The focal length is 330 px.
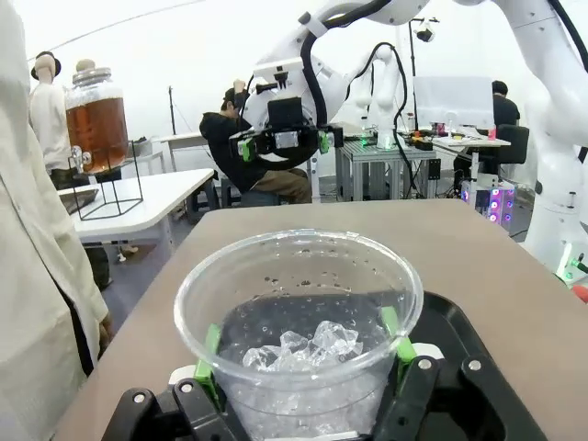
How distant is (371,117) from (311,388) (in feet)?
8.376

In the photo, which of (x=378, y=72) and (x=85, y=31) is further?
(x=85, y=31)

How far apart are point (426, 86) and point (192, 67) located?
2694 mm

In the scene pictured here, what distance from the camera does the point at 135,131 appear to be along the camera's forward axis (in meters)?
3.743

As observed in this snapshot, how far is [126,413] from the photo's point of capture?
0.084 m

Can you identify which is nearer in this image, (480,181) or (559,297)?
(559,297)

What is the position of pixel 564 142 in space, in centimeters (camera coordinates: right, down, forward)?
(52.5, -16.4, 48.1)

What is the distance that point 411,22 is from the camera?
226.2 centimetres

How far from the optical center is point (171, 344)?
1.086 feet

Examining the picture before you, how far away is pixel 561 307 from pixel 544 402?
168 millimetres

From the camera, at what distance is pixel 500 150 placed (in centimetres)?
228.3

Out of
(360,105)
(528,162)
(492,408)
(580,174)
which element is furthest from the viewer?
(528,162)

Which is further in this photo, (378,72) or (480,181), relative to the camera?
(480,181)

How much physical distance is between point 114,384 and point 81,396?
4.0 cm

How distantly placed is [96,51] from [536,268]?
475.0 cm

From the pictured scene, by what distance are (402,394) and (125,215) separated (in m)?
0.797

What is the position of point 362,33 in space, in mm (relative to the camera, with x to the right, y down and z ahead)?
(775, -2241, 3352)

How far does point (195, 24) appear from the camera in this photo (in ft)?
10.789

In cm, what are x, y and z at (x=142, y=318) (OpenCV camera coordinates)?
(-19.0, 11.4, 37.4)

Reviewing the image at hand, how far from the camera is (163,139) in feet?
9.811

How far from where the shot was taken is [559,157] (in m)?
0.499

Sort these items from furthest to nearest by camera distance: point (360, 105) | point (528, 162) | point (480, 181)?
point (528, 162) > point (360, 105) > point (480, 181)

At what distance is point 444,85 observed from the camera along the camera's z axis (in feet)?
6.594
